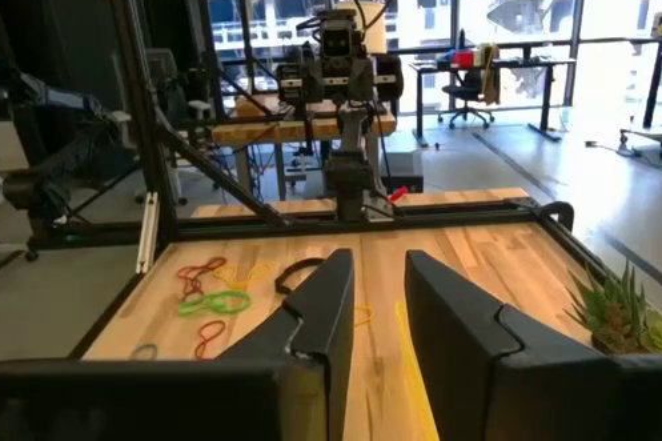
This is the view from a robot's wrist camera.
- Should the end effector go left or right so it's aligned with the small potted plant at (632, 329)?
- I'm going with right.
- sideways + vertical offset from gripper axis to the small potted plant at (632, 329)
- Shift 26.8 cm to the right and 21.2 cm down.
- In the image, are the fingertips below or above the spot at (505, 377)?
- In the image, the fingertips are above the spot at (505, 377).
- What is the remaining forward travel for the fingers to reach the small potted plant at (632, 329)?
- Close to 25.3 cm.
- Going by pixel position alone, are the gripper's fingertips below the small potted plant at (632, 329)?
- No.
